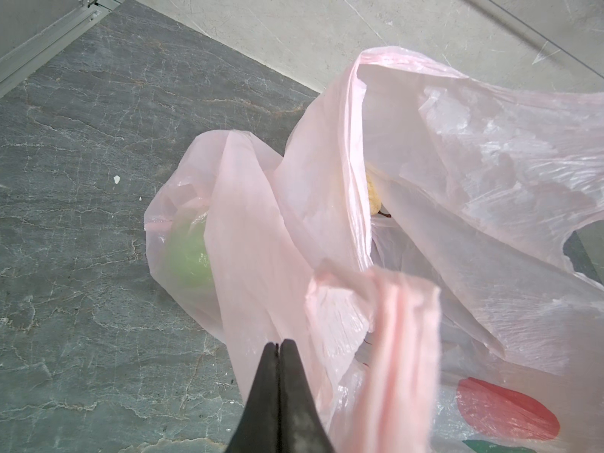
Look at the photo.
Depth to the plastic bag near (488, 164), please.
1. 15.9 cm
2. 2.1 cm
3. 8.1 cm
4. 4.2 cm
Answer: 1
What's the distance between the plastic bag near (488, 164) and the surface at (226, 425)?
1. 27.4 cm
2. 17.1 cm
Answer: 1
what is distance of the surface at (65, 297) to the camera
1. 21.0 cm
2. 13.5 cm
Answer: 1
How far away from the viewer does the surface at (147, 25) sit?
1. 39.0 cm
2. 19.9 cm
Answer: 1
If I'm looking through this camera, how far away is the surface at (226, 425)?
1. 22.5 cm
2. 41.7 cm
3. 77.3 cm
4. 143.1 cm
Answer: 1
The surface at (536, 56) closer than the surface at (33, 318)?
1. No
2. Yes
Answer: 1
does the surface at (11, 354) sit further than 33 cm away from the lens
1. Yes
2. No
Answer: 2
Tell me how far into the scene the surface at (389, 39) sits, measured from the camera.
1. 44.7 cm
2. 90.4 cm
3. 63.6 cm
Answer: 1
